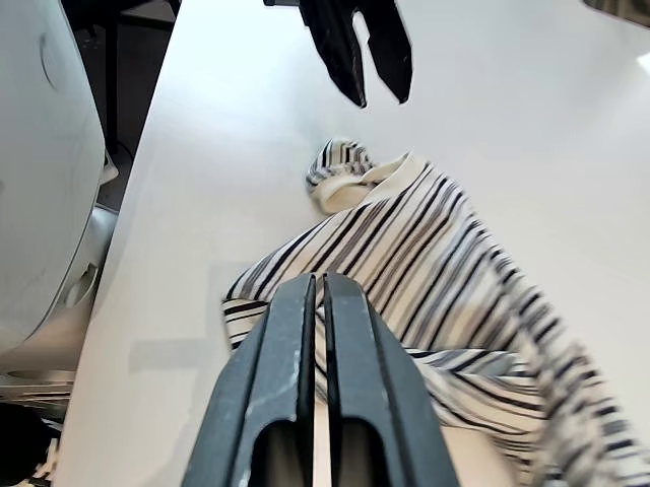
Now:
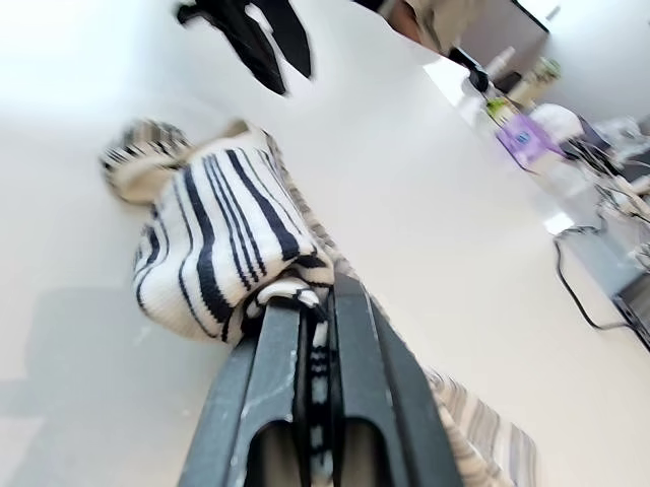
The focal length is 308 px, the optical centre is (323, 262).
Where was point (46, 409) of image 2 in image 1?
hidden
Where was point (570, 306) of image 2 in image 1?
out of view
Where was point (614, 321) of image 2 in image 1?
out of view
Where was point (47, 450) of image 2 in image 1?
hidden
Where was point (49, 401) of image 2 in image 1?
hidden
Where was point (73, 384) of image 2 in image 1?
hidden
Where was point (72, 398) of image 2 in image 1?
hidden
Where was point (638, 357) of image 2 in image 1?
out of view
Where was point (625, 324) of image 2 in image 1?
out of view
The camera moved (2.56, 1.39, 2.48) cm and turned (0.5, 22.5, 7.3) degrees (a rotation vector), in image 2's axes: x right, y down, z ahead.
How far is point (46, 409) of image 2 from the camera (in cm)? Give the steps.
Same point in image 1: hidden, so can't triangulate
Depth by eye ~ 13.1 cm
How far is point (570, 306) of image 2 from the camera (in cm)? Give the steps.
Same point in image 1: out of view, so can't triangulate
Depth by eye ~ 44.1 cm
